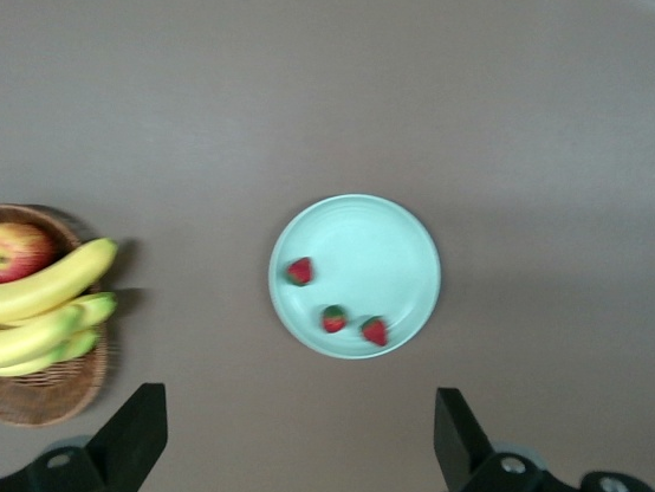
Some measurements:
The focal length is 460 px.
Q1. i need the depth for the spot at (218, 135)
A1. About 54.8 cm

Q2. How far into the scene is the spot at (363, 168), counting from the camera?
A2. About 55.0 cm

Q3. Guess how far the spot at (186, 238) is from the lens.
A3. About 56.9 cm

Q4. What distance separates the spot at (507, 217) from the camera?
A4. About 55.3 cm

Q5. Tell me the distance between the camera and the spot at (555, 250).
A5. About 55.8 cm

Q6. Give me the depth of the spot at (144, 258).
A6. About 57.4 cm

